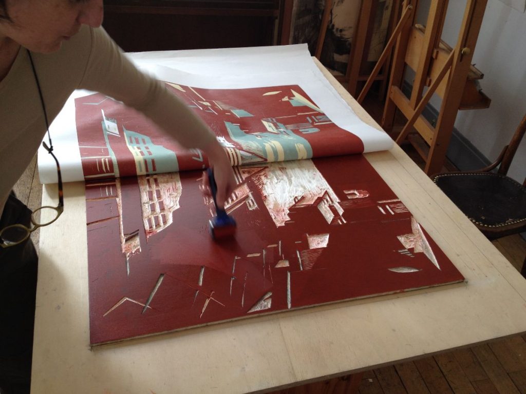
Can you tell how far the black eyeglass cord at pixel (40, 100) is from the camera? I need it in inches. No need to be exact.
52 inches.
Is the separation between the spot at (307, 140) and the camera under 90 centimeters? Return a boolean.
False
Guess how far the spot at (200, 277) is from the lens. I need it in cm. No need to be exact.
141 centimeters.
